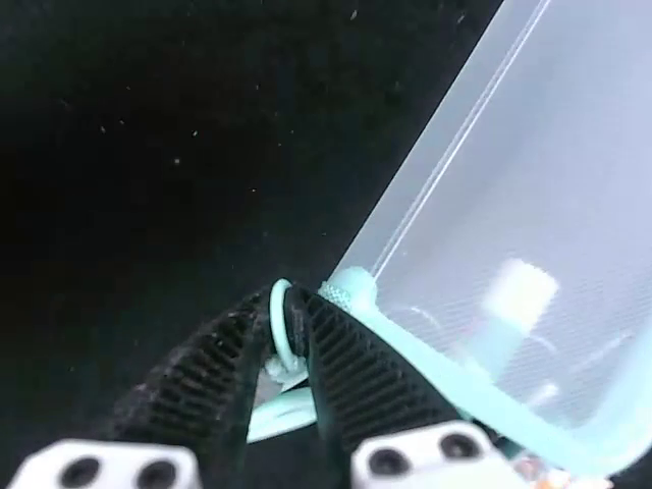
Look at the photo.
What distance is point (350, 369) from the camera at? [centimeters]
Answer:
Approx. 9.8cm
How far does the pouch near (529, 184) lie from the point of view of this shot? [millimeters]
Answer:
Approx. 174mm
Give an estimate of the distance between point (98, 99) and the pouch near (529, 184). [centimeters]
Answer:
Approx. 15.3cm
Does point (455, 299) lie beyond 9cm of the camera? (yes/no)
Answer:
Yes
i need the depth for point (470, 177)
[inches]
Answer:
Approx. 6.7in
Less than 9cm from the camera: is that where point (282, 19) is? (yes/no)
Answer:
No
